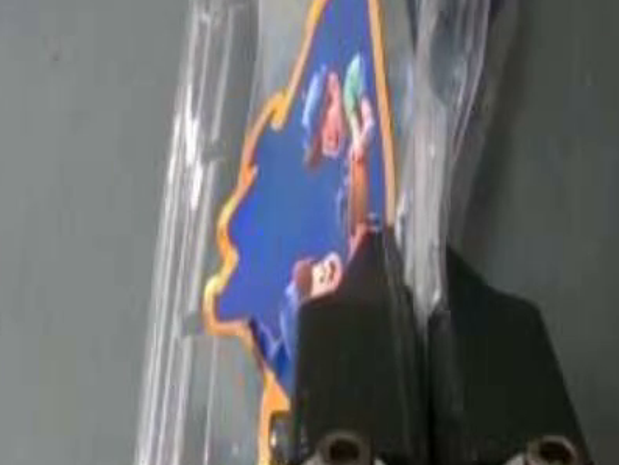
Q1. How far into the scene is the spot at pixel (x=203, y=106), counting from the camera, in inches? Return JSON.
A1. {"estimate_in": 9.4}

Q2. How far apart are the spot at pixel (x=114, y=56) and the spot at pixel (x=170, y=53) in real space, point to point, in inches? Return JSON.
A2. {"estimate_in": 1.4}

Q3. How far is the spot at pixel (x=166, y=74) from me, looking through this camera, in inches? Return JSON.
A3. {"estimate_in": 10.3}

